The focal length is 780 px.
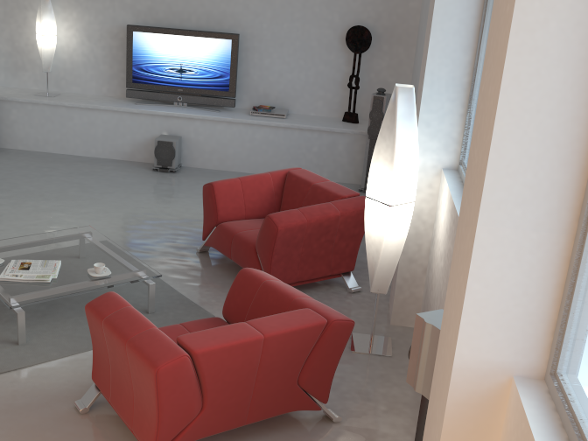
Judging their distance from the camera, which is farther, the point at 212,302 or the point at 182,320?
the point at 212,302

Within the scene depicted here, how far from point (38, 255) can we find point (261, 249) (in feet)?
5.35

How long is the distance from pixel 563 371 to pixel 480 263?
1.42 ft

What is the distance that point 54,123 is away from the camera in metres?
9.31

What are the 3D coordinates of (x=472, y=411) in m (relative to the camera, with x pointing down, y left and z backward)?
(0.66, -0.61, -2.69)

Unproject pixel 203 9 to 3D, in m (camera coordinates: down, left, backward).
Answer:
(-2.54, 1.09, -9.32)

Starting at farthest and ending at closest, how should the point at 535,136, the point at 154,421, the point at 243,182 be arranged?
the point at 243,182 → the point at 154,421 → the point at 535,136

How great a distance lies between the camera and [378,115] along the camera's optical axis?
8.56m

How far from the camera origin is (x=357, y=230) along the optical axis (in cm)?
609

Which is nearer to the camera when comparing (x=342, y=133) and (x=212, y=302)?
(x=212, y=302)

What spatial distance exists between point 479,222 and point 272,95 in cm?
730

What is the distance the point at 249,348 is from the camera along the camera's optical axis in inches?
147

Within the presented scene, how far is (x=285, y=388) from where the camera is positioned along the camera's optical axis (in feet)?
13.3

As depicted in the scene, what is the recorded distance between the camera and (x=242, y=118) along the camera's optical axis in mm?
9074

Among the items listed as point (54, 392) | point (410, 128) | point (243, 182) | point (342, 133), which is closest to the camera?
point (54, 392)

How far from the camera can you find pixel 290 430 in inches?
169

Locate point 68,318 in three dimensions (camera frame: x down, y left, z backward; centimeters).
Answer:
(68, 156, -531)

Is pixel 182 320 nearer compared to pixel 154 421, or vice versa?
pixel 154 421

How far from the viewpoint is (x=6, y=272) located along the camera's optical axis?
5.18 m

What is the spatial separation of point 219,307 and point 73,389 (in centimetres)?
147

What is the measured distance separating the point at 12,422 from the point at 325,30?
6.41 metres

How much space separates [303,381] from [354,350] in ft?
3.91

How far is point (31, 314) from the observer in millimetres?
5311
